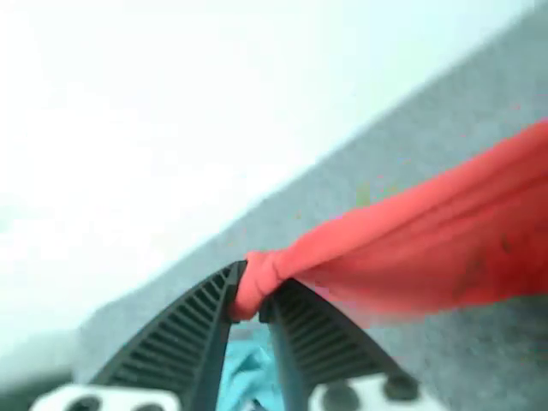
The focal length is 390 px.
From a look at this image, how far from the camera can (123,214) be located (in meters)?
0.513

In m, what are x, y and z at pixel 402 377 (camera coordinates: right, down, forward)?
(0.026, 0.035, 0.079)

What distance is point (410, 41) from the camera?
0.448 meters

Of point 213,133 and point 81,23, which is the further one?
point 213,133

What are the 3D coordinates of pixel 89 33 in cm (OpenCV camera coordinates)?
(-16.5, -15.5, 34.9)

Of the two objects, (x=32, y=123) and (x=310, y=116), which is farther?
(x=310, y=116)

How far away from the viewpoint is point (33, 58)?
351 millimetres

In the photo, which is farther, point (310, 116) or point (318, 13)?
point (310, 116)

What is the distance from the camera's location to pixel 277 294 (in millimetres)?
122

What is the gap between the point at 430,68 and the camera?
18.99 inches

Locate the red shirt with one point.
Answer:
(411, 258)

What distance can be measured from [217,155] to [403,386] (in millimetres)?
435

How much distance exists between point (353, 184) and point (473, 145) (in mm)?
136

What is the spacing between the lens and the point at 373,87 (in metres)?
0.480

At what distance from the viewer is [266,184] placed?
543 millimetres

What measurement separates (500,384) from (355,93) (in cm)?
33.8

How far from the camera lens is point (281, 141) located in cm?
50.0

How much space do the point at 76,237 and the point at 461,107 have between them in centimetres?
50.8
